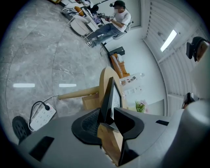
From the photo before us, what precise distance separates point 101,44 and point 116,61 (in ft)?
3.97

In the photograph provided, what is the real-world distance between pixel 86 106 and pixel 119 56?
304.5cm

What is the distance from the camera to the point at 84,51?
806 mm

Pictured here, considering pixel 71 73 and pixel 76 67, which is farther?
pixel 76 67

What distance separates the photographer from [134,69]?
2583 millimetres

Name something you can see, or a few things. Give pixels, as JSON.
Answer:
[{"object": "white power strip", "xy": [42, 115]}]

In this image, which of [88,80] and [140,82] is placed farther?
[140,82]

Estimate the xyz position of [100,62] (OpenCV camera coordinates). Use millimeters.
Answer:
(-176, -610, 1329)

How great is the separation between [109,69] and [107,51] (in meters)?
3.49

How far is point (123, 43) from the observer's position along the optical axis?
101.80 inches

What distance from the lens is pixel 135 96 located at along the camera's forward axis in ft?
8.39

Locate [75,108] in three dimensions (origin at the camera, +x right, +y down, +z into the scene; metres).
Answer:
(-0.303, 0.240, 0.413)

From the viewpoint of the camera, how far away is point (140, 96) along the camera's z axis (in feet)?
8.05

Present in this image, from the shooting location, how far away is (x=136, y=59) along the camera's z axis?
8.265 feet

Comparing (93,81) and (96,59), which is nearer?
(93,81)

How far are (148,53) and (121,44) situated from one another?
1773 millimetres

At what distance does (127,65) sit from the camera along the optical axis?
9.026ft

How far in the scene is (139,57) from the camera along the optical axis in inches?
95.10
